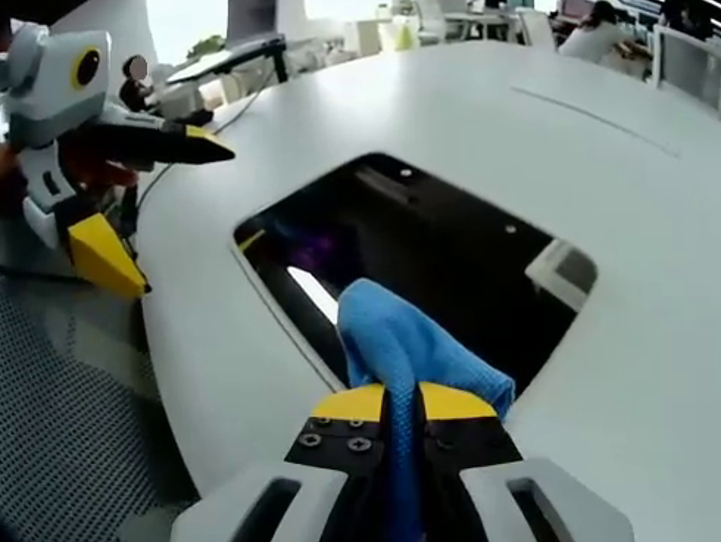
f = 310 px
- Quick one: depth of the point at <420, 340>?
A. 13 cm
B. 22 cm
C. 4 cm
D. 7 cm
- A. 13 cm
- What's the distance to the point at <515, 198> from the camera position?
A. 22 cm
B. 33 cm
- A. 22 cm
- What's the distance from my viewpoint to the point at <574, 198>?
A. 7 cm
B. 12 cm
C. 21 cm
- C. 21 cm
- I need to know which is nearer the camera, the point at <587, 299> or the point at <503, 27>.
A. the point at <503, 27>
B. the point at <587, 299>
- B. the point at <587, 299>
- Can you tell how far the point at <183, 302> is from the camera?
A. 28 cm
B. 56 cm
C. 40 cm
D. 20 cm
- D. 20 cm
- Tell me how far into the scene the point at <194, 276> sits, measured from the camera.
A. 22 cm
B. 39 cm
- A. 22 cm
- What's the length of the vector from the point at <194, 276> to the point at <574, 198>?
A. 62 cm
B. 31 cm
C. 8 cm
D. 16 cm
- B. 31 cm
